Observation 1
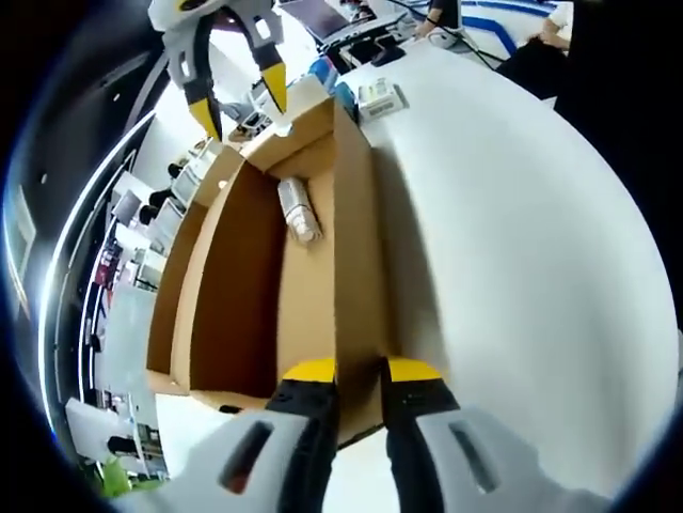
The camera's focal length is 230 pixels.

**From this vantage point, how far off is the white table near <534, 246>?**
5.2 inches

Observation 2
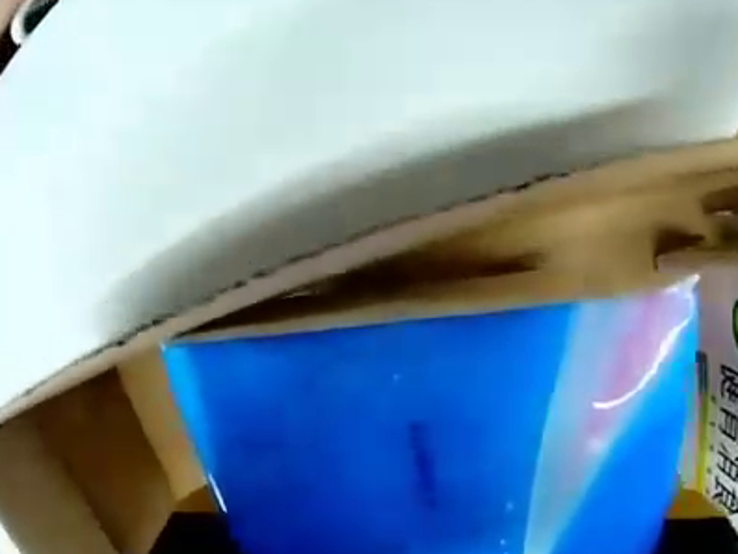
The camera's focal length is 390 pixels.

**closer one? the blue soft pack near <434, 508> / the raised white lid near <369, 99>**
The blue soft pack

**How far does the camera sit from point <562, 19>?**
4.5 inches

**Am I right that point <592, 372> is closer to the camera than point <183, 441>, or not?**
Yes

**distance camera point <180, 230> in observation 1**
12.0 inches

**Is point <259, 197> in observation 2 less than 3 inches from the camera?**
No

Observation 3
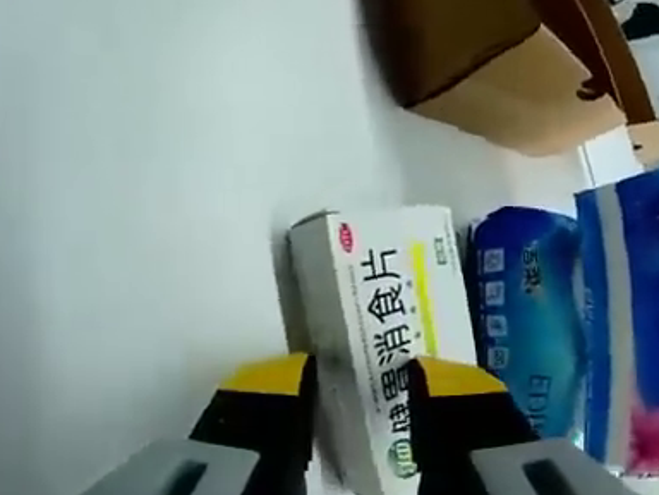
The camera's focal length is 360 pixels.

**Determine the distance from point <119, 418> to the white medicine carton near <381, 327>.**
4.0 inches

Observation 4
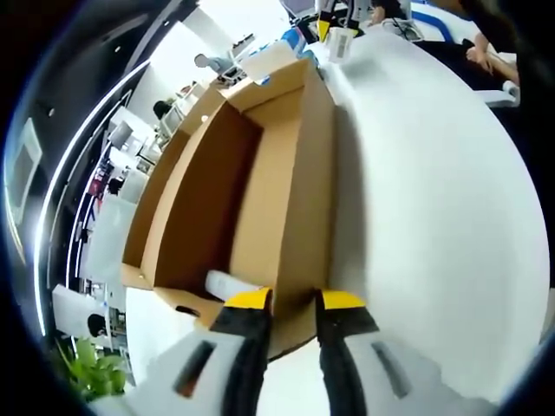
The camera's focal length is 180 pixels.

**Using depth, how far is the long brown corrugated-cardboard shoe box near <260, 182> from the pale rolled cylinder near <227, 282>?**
5.5 inches

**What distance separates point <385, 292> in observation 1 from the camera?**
6.8 inches

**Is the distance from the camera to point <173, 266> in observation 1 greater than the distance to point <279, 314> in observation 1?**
Yes

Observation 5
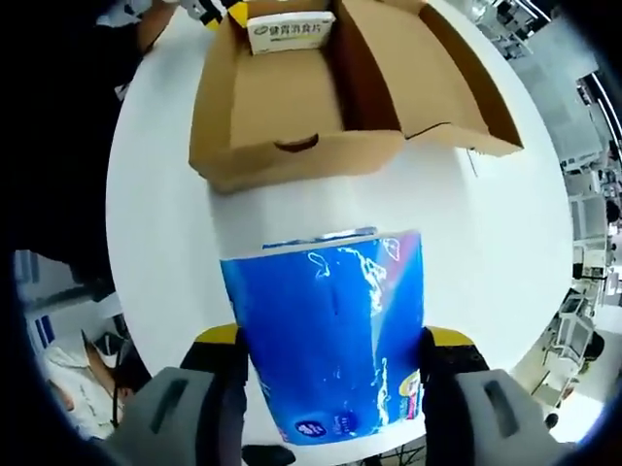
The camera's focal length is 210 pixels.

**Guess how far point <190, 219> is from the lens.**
7.8 inches

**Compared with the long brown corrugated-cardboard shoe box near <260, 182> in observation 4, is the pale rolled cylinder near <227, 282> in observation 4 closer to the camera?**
Yes

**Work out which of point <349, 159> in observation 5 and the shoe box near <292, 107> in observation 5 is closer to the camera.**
Point <349, 159> in observation 5

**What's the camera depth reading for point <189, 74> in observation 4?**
100.3 inches

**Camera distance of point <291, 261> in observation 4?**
4.1 inches

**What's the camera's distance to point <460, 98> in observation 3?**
6.9 inches

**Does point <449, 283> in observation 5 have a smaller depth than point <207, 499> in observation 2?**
No

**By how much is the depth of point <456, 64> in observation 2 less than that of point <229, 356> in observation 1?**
2.5 inches

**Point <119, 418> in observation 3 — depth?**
4.0 inches

